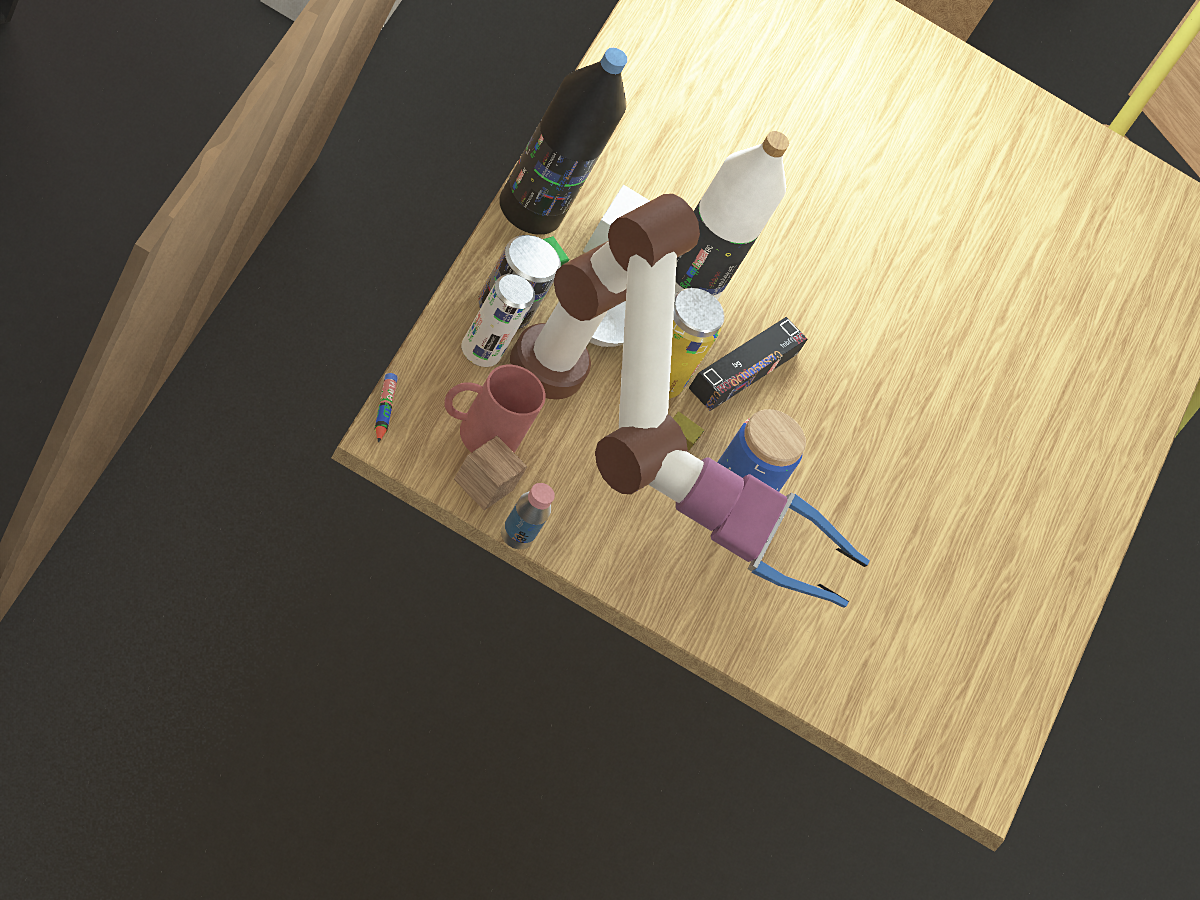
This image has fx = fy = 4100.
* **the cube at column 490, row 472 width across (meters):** 0.07
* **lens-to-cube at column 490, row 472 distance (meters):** 5.00
